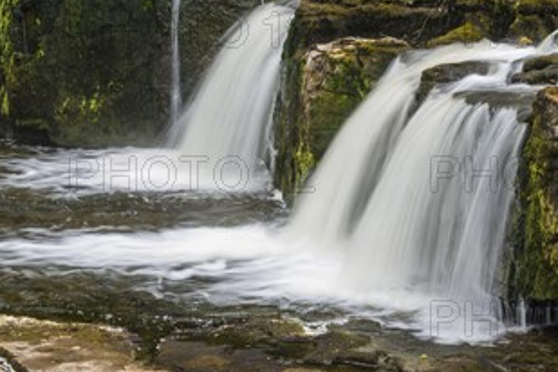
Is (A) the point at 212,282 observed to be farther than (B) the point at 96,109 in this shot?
No

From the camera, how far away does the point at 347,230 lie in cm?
1364

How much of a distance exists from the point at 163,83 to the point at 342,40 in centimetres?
364

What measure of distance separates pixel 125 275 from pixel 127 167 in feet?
14.7

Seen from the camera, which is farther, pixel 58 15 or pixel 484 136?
pixel 58 15

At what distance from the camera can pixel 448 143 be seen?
41.6 feet

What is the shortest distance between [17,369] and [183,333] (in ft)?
4.66

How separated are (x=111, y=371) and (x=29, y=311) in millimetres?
1746

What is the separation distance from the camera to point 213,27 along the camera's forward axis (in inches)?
706

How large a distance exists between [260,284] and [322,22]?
368 centimetres

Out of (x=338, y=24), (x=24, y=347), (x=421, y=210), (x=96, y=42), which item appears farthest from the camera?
(x=96, y=42)

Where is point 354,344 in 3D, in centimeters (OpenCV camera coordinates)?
(52, 109, 1101)

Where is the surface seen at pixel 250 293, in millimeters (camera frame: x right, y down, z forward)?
(-224, 832, 12396)

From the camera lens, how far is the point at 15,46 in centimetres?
1869

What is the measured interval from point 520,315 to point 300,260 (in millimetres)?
2479

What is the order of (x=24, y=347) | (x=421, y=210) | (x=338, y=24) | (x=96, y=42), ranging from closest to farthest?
(x=24, y=347), (x=421, y=210), (x=338, y=24), (x=96, y=42)

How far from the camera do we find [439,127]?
508 inches

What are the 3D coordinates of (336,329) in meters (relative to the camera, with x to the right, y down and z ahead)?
(0.41, 1.02, 11.40)

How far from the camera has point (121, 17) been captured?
1820 cm

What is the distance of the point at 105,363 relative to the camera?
10.5m

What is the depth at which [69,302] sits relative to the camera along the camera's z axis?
1214cm

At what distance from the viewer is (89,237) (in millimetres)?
14196

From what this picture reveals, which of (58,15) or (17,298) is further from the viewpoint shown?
(58,15)
